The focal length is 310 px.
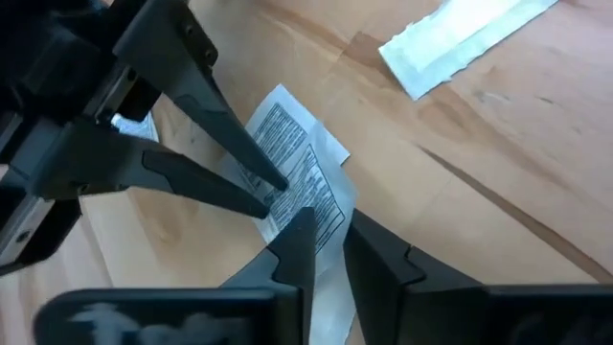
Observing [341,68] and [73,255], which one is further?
[73,255]

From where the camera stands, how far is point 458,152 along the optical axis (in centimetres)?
9.6

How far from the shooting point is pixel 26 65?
0.327 ft

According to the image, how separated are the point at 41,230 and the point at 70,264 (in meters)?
0.112

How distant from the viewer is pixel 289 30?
0.142 metres

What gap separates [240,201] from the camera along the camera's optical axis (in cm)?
12.3

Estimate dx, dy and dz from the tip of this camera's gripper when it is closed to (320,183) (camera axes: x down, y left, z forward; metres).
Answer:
(-0.014, 0.005, 0.011)

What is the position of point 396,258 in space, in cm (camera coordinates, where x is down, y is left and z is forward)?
(2.0, -2.1, 7.2)

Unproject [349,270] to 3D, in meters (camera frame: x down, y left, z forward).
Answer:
(0.033, -0.015, 0.103)

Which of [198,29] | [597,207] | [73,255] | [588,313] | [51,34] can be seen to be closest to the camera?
[588,313]

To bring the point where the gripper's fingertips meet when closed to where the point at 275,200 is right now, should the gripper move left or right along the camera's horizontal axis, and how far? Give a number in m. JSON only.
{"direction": "left", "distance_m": 0.023}

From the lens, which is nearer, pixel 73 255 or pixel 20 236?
pixel 20 236

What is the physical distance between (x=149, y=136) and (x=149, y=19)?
10.5cm

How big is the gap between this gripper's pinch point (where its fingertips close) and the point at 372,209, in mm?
14

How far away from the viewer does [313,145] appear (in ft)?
0.409

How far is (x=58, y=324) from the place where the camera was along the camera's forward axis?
3.6 cm

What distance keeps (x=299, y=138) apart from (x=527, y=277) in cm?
8.8

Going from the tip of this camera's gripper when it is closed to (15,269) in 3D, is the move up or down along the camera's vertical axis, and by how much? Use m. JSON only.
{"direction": "down", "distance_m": 0.023}

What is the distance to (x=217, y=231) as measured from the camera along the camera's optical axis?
0.149 metres

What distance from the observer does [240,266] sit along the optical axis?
0.453 ft

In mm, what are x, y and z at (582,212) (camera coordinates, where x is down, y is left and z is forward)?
(10, -70, 78)

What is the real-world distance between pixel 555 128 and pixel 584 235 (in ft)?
0.092

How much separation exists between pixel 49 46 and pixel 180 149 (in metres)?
0.080

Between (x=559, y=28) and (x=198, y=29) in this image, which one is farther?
(x=198, y=29)

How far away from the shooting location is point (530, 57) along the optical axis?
8.9 cm

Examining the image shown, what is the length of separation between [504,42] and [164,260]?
17.8 centimetres

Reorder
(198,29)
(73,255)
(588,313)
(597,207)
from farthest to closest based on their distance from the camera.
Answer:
(73,255)
(198,29)
(597,207)
(588,313)
